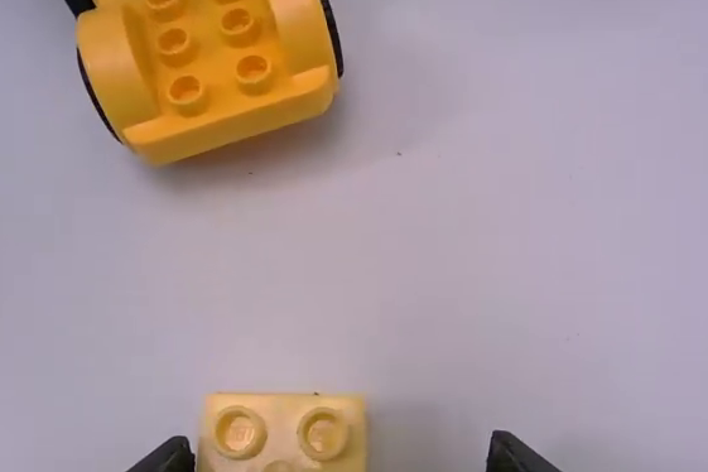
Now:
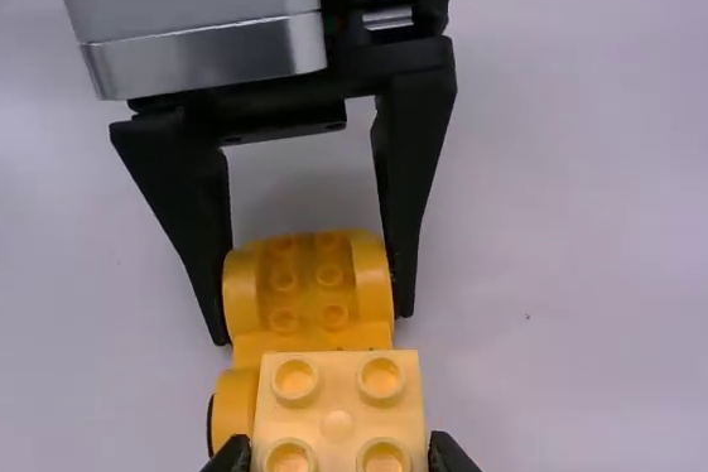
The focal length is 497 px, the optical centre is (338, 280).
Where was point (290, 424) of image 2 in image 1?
moved
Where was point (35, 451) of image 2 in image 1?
out of view
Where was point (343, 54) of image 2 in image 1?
out of view
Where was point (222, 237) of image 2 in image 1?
moved
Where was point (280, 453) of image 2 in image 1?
moved
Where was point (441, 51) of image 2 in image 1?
moved
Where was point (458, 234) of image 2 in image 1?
out of view
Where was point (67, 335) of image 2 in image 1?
out of view
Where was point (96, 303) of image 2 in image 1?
out of view
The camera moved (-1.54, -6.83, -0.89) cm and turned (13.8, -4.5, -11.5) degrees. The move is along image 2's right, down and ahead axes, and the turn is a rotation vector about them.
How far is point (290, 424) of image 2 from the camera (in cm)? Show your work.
In image 1: it moved, so can't triangulate
Depth ≈ 9.1 cm
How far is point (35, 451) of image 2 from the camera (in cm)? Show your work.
In image 1: out of view, so can't triangulate
Depth ≈ 16.4 cm
